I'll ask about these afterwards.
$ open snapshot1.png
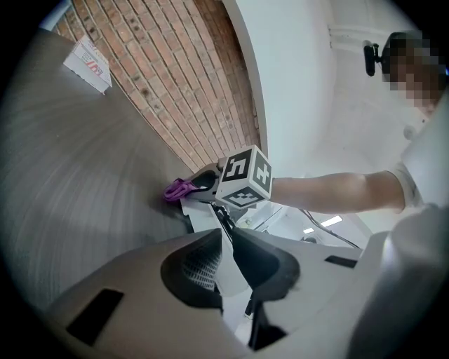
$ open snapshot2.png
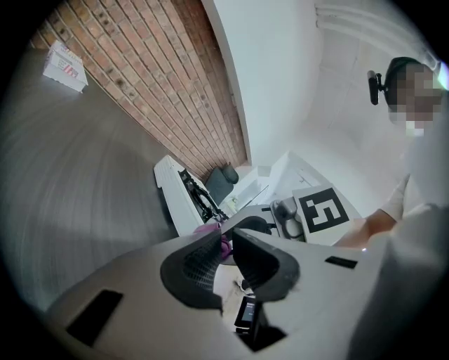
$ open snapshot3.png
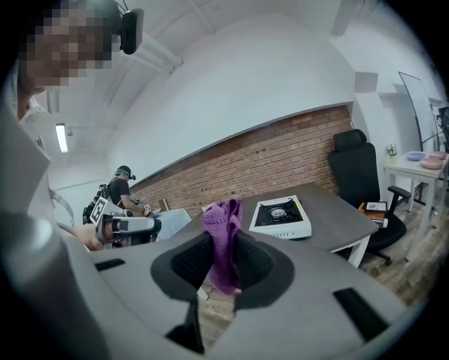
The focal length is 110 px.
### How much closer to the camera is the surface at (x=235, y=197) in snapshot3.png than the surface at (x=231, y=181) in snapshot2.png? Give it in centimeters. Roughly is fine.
20 cm.

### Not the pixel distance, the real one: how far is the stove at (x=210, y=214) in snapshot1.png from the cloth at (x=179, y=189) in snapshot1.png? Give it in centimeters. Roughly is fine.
10 cm.

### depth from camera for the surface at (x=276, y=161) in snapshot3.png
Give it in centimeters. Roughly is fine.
100 cm.

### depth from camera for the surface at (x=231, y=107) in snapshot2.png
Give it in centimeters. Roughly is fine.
84 cm.

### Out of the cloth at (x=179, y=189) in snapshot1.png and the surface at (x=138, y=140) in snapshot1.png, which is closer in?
The cloth at (x=179, y=189) in snapshot1.png.

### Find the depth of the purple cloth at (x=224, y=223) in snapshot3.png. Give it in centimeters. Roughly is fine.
10 cm.

